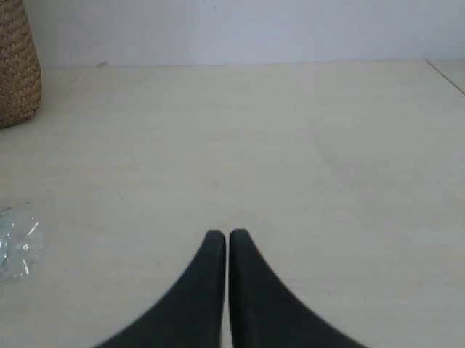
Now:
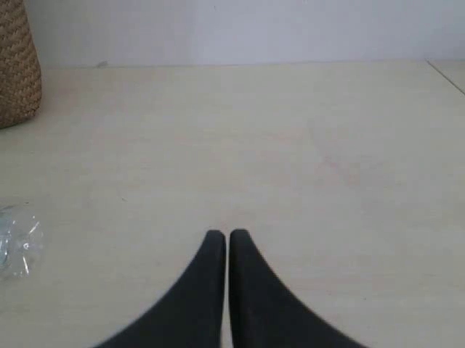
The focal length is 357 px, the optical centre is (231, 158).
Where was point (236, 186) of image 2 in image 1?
[236, 187]
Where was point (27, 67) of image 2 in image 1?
[27, 67]
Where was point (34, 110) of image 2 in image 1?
[34, 110]
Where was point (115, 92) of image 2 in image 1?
[115, 92]
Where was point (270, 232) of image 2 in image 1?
[270, 232]
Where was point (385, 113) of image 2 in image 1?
[385, 113]
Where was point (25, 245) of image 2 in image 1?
[25, 246]
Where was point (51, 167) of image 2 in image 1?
[51, 167]
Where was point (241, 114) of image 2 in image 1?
[241, 114]
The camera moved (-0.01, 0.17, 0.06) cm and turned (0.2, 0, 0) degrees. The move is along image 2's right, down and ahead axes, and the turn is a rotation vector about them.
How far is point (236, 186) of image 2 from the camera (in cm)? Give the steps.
In image 1: (236, 187)
Lens distortion: small
Corrected for the turn = (236, 187) rotated by (-0.2, 0, 0) degrees = (236, 188)
Disparity in y = 188 − 186 = 2 px, too small to triangulate
Depth by eye ≈ 39.0 cm
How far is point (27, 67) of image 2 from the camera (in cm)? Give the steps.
In image 1: (27, 67)
Lens distortion: small
Corrected for the turn = (27, 67) rotated by (-0.2, 0, 0) degrees = (27, 68)
Disparity in y = 68 − 67 = 1 px, too small to triangulate
Depth by eye ≈ 49.8 cm
